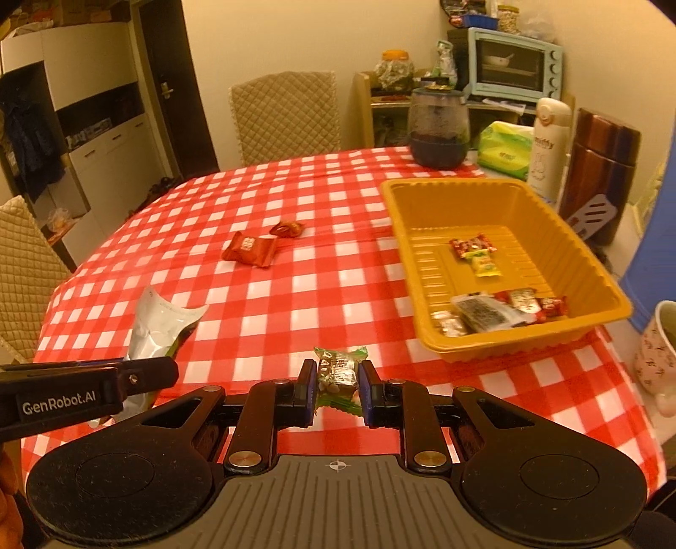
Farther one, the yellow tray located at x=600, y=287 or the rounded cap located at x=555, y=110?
The rounded cap, I'd say.
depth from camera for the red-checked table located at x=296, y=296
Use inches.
It's roughly 13.8 in from the lens.
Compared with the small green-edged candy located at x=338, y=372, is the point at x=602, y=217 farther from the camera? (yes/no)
Yes.
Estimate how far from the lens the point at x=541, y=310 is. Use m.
0.254 m, roughly.
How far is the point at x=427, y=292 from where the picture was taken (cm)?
33.2 cm, roughly.
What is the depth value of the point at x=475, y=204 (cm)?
Its depth is about 39.7 cm.
